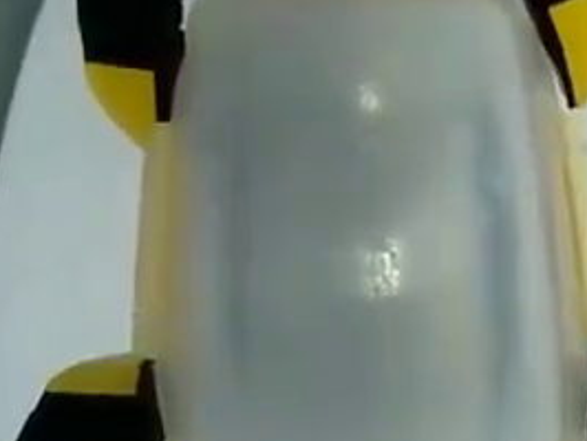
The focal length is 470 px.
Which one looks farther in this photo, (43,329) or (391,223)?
(43,329)

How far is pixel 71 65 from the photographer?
0.222 meters

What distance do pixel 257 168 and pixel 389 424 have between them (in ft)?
0.336

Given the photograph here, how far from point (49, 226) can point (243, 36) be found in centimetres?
12.9

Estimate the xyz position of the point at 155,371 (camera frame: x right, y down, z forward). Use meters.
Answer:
(-0.033, 0.036, 0.103)

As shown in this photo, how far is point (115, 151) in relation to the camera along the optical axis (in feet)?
0.679

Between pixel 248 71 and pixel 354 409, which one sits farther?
pixel 248 71

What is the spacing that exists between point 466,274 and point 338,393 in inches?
2.38

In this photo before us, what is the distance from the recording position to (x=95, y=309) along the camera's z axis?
0.636 ft

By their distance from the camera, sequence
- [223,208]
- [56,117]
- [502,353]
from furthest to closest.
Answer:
[56,117] → [223,208] → [502,353]

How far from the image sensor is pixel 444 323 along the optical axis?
0.499 ft

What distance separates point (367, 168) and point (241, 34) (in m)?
0.075

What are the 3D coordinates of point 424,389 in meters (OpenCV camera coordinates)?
(0.042, 0.059, 0.149)

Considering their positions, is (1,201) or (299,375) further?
(1,201)

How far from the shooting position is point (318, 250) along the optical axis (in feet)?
0.539

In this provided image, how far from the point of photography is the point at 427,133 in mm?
164

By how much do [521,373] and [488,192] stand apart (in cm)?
6.7

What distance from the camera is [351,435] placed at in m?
0.149

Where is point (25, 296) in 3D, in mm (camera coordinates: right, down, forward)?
(-131, 42, 200)

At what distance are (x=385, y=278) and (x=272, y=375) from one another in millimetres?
52

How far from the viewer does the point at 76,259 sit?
0.200m

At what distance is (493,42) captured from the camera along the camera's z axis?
6.38 inches

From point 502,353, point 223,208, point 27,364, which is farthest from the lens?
point 27,364
